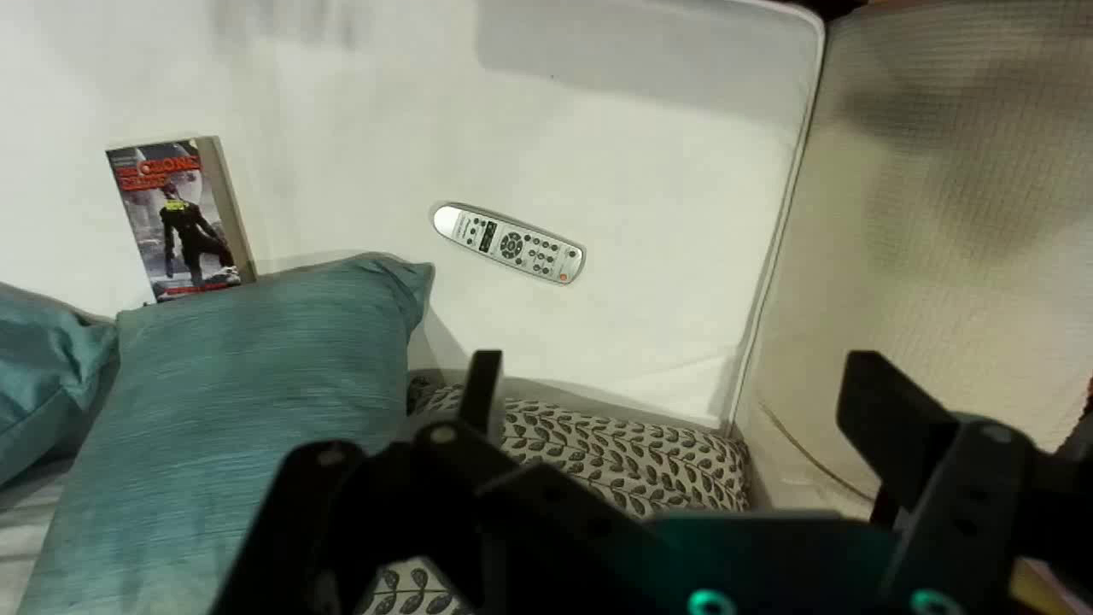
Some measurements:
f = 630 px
Q: Measure the straight-line distance from the book at pixel (168, 173) to the plain teal pillow at pixel (263, 370).
A: I get 24 cm.
Q: Report the depth value at the silver remote at pixel (533, 250).
A: I'd estimate 69 cm.
Q: Wider than 5.7 cm? I mean the book at pixel (168, 173). Return a boolean.
A: true
